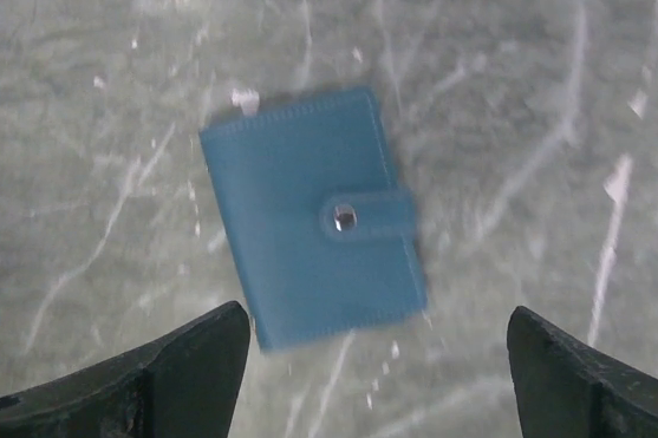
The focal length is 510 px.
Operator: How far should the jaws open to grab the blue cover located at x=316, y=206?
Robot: 83 mm
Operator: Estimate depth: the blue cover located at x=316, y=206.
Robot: 223 mm
